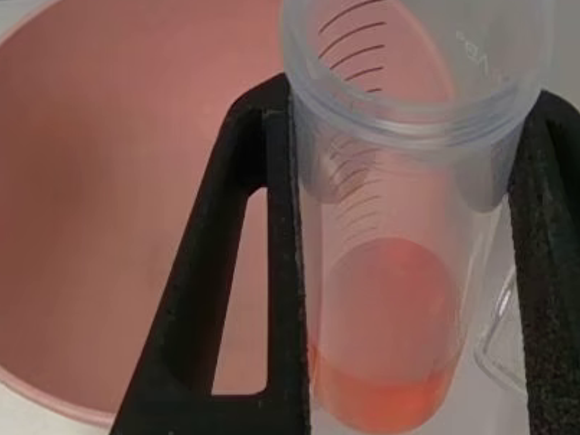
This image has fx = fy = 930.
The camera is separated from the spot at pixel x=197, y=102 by 31.6 cm.
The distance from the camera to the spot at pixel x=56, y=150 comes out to 30.0 cm.
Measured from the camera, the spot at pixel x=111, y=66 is 30.1 cm away.
